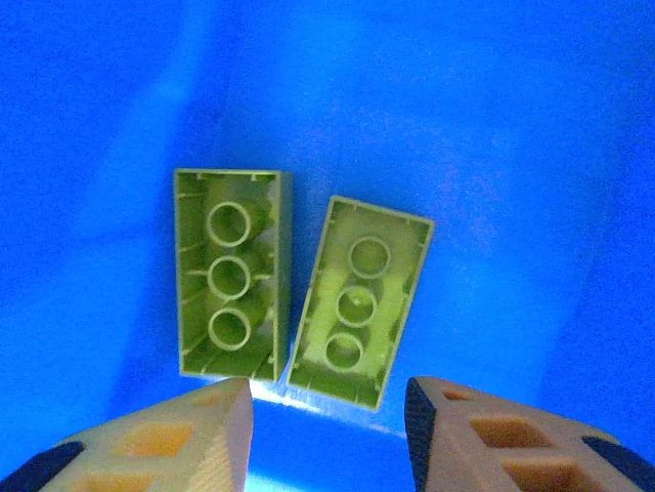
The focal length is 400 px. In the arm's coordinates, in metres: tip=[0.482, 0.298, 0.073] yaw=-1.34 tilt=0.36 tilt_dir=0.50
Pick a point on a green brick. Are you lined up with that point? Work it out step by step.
Green brick: at (374, 246)
Where the gripper would land: (340, 342)
Gap right in the image ≈ 0.011 m
Gap up in the image ≈ 0.031 m
Image right, in the arm's axes = (cos(yaw), sin(yaw)) = (cos(-1.34), sin(-1.34)) = (0.229, -0.973)
Image up, in the arm's axes = (-sin(yaw), cos(yaw)) = (0.973, 0.229)
Move = gap right · image right + gap up · image up = 0.011 · (0.229, -0.973) + 0.031 · (0.973, 0.229) = (0.033, -0.004) m
New position = tip + move = (0.482, 0.298) + (0.033, -0.004) = (0.515, 0.294) m
Length of the move = √(0.033² + (-0.004)²) = 0.033 m
Lined up (within 0.02 m)? 0.033 ≥ 0.02, so no
